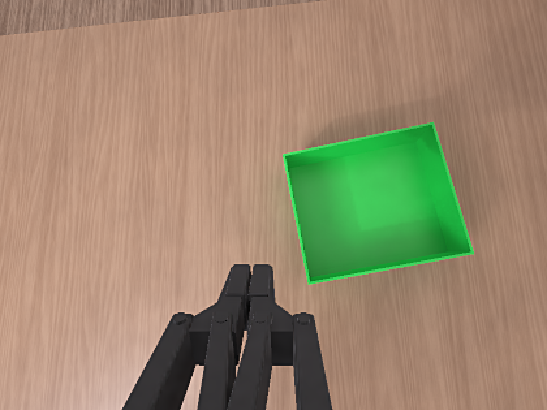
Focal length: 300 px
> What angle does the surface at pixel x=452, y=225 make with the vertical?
~0 deg
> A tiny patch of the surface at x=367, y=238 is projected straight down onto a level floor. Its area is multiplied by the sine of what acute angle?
~90 deg
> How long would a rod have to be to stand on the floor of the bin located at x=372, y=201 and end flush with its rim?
~3.7 cm
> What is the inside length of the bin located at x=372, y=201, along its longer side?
~11.2 cm
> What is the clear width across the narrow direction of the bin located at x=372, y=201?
~9.5 cm
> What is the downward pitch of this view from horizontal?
~79 deg
